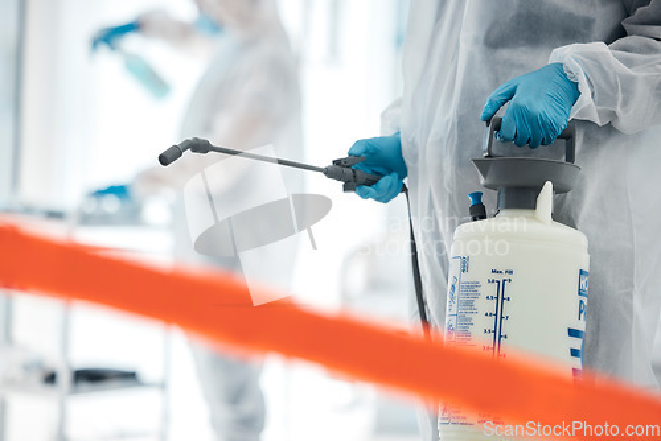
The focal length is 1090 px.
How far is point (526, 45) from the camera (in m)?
1.53
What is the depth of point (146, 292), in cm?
116.3
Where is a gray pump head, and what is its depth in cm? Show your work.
Position in the image: (525, 172)
Edge pixels: (480, 174), (579, 169)
Apparent size = √((579 - 480)² + (174 - 169)²) = 99 px
Actual size ≈ 12.3 cm
Distance from the camera = focal length × actual size / apparent size = 1090 × 12.3 / 99 = 135.4 cm
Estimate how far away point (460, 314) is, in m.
1.36
